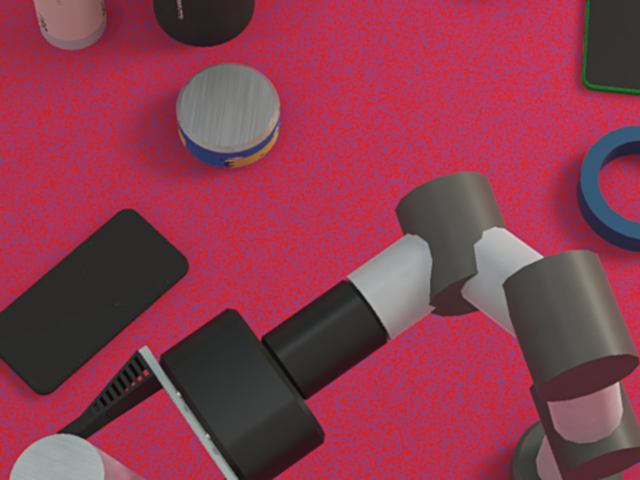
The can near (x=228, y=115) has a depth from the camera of 1.44 m.
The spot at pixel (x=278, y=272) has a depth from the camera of 1.41 m.
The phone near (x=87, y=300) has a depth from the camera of 1.39 m.
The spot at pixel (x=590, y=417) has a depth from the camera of 1.13 m.
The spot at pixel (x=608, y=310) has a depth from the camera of 1.02 m.
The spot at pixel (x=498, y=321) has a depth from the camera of 1.06 m.
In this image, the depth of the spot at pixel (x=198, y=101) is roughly 1.44 m.
